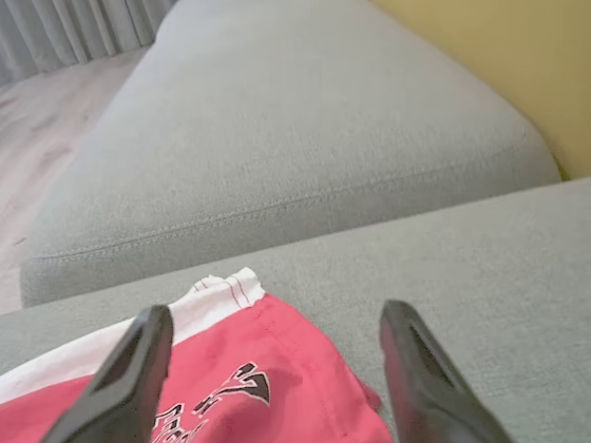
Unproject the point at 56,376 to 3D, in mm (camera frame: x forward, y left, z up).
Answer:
(239, 115, -74)

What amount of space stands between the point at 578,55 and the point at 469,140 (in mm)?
114

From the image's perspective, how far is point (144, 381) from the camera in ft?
0.277

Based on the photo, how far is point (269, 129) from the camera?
1.857 ft

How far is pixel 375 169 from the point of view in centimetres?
49.5

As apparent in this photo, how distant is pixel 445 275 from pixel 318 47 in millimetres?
590

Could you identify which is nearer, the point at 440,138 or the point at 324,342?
the point at 324,342

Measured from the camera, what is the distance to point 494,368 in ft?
0.720

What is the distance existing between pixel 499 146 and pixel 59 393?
43.6cm

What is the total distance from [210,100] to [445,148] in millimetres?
311

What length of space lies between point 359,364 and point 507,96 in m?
0.489

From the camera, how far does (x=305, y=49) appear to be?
81.1 cm

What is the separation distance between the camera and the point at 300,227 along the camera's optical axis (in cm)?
48.6

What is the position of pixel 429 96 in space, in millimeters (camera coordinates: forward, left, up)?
(585, -142, 133)

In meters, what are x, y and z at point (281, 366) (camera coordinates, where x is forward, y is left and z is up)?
(0.212, 0.006, -0.060)

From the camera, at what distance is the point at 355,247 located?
0.336m

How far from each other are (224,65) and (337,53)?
0.172 m

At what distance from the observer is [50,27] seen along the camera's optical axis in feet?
10.692

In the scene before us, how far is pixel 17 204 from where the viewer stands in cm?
154.7

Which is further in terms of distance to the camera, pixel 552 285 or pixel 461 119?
pixel 461 119

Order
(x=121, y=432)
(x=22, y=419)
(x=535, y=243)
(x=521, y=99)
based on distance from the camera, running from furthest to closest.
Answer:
(x=521, y=99), (x=535, y=243), (x=22, y=419), (x=121, y=432)

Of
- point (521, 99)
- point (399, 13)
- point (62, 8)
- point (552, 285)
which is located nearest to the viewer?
point (552, 285)

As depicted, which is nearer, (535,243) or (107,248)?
(535,243)
